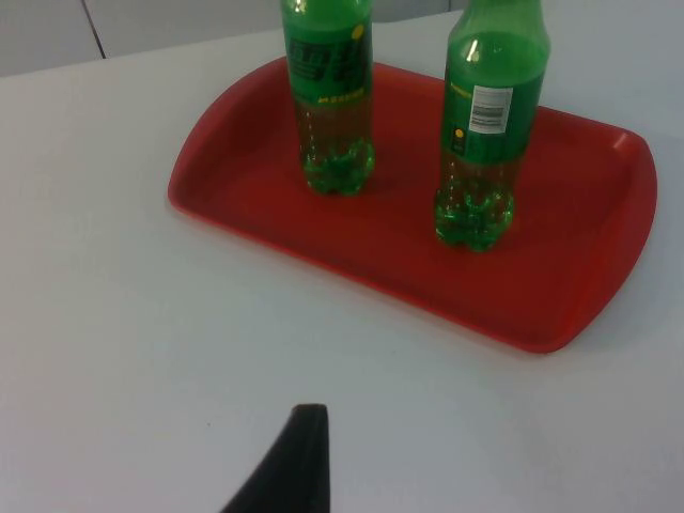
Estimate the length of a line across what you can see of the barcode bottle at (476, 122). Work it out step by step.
Real size ~ 5.7 cm
Edges: (442, 119), (531, 127)
Size in pixels = sqrt((531 - 442)**2 + (127 - 119)**2) = 89 px
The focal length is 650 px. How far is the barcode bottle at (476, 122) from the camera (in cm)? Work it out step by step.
Depth = focal length * real size / size in pixels = 650 * 5.7 / 89 = 41.6 cm
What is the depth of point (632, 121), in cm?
60.8
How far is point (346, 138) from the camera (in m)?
0.510
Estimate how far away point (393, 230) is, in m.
0.529
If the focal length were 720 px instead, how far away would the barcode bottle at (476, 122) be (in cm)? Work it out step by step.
Depth = focal length * real size / size in pixels = 720 * 5.7 / 89 = 46.1 cm
